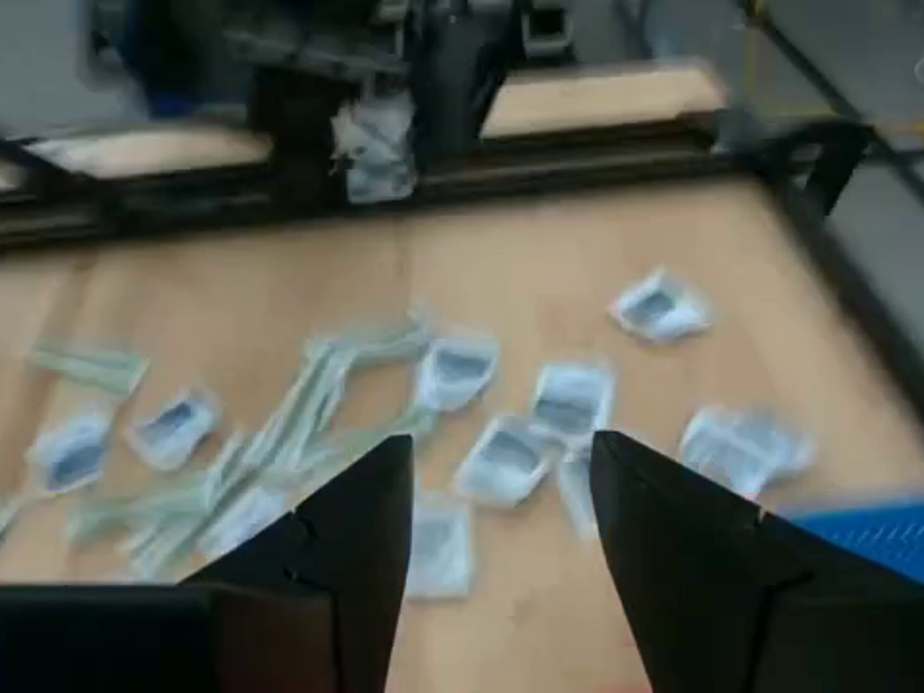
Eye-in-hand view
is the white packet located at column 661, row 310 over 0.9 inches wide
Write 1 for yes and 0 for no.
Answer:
1
